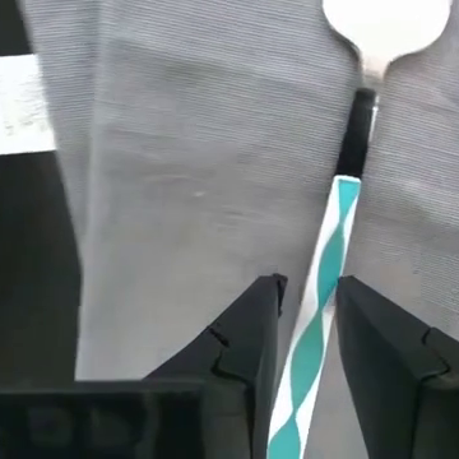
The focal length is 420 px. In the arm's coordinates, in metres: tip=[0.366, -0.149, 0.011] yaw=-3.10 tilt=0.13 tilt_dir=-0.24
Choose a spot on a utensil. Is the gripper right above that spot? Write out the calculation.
Utensil: at (319, 287)
Spot straight below the gripper: (318, 284)
Error right in the image ≈ 0.001 m
Error up in the image ≈ -0.001 m
Image right, in the arm's axes = (cos(yaw), sin(yaw)) = (cos(-3.10), sin(-3.10)) = (-0.999, -0.042)
Image up, in the arm's axes = (-sin(yaw), cos(yaw)) = (0.042, -0.999)
Move = error right · image right + error up · image up = 0.001 · (-0.999, -0.042) + (-0.001) · (0.042, -0.999) = (-0.001, 0.001) m
New position = tip + move = (0.366, -0.149) + (-0.001, 0.001) = (0.365, -0.148) m
Length of the move = √((-0.001)² + 0.001²) = 0.001 m
Lined up (within 0.02 m)? 0.001 < 0.02, so yes
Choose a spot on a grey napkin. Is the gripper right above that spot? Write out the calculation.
Grey napkin: at (190, 191)
Spot straight below the gripper: (318, 284)
Error right in the image ≈ -0.037 m
Error up in the image ≈ 0.024 m
Image right, in the arm's axes = (cos(yaw), sin(yaw)) = (cos(-3.10), sin(-3.10)) = (-0.999, -0.042)
Image up, in the arm's axes = (-sin(yaw), cos(yaw)) = (0.042, -0.999)
Move = error right · image right + error up · image up = -0.037 · (-0.999, -0.042) + 0.024 · (0.042, -0.999) = (0.038, -0.022) m
New position = tip + move = (0.366, -0.149) + (0.038, -0.022) = (0.404, -0.171) m
Length of the move = √(0.038² + (-0.022)²) = 0.044 m
Lined up (within 0.02 m)? 0.044 ≥ 0.02, so no
